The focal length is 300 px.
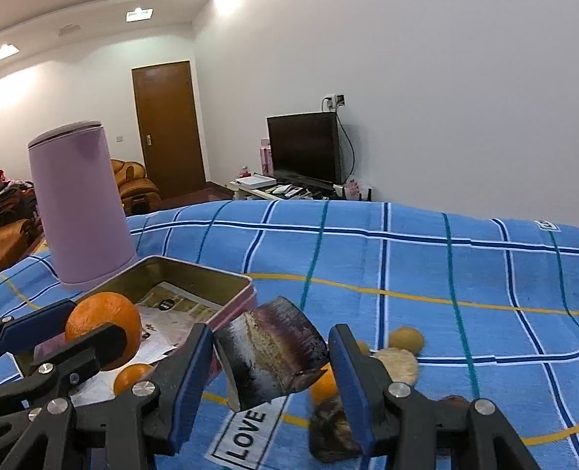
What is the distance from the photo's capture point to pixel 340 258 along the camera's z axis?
335 millimetres

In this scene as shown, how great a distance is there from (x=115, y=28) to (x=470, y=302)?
4.854 meters

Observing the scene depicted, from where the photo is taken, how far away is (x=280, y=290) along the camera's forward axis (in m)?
0.308

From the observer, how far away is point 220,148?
366.0cm

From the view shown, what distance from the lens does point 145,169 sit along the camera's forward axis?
388.1cm

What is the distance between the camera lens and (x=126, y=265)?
394 millimetres

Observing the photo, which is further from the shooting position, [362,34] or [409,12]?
[362,34]

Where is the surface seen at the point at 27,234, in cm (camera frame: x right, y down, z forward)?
(-282.3, -6.4, 234.1)

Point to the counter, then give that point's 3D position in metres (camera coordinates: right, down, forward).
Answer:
(413,259), at (0.137, 0.026, 0.313)

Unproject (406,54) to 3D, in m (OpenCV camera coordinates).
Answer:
(0.596, -0.907, 1.232)

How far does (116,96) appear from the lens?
3.413m

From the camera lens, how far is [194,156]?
166.90 inches

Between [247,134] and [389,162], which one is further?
[247,134]

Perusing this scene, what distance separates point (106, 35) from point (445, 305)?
492.4 centimetres

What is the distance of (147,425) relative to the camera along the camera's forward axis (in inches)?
2.34

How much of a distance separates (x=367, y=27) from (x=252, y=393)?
181.1 centimetres

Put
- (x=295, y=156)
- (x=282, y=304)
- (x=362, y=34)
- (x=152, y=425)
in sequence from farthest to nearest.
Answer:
(x=295, y=156) > (x=362, y=34) > (x=282, y=304) > (x=152, y=425)

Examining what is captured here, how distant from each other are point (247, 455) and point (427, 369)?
0.479 ft
